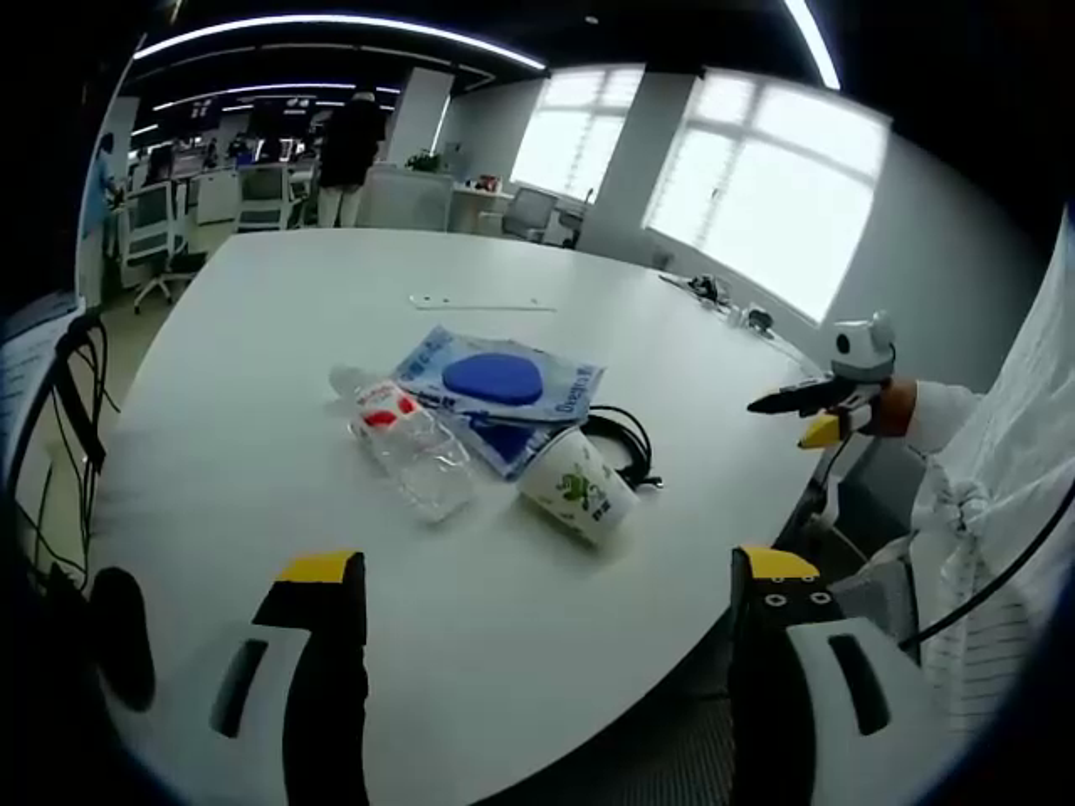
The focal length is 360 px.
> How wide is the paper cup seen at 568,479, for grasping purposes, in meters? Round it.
0.08 m
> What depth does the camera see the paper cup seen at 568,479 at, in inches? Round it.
10 in
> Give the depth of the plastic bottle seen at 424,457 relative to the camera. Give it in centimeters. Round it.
25 cm
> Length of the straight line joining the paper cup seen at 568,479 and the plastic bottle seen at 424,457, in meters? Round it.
0.11 m
